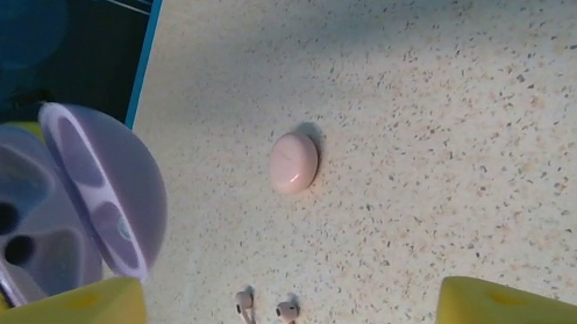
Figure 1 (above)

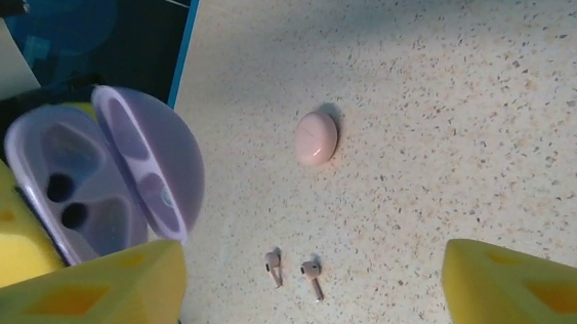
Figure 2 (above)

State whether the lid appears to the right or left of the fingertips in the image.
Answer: left
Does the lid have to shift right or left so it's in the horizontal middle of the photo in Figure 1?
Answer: right
